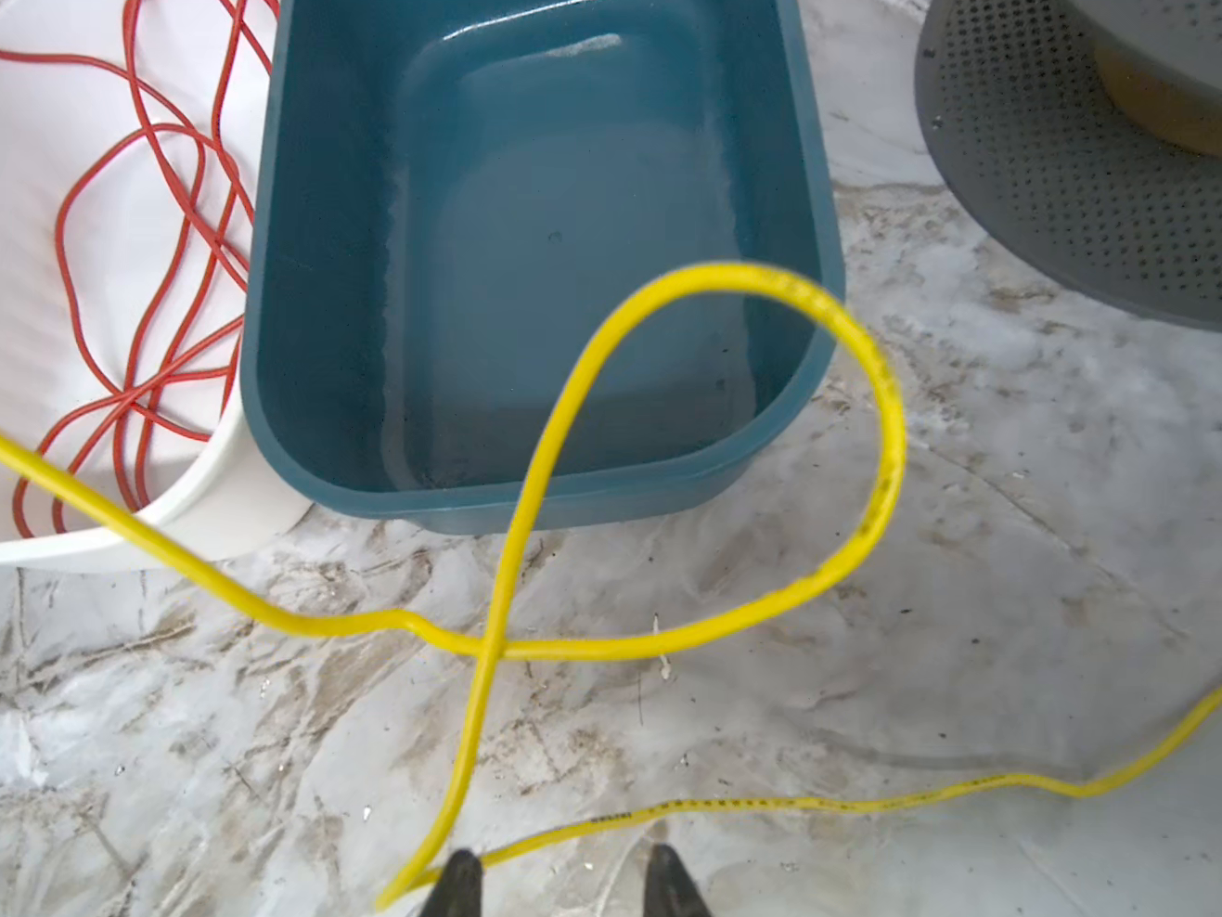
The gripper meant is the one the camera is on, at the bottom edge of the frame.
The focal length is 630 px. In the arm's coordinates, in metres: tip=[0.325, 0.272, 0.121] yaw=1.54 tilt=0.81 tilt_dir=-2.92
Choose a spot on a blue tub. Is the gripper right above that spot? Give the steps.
Blue tub: pixel (535, 137)
Where the gripper would land: (644, 809)
Error right in the image ≈ -0.032 m
Error up in the image ≈ 0.242 m
Image right, in the arm's axes = (cos(yaw), sin(yaw)) = (cos(1.54), sin(1.54)) = (0.031, 1.000)
Image up, in the arm's axes = (-sin(yaw), cos(yaw)) = (-1.000, 0.031)
Move = error right × image right + error up × image up = -0.032 × (0.031, 1.000) + 0.242 × (-1.000, 0.031) = (-0.243, -0.024) m
New position = tip + move = (0.325, 0.272) + (-0.243, -0.024) = (0.082, 0.248) m
Distance to move = √((-0.243)² + (-0.024)²) = 0.244 m
Lined up (within 0.02 m)? 0.244 ≥ 0.02, so no
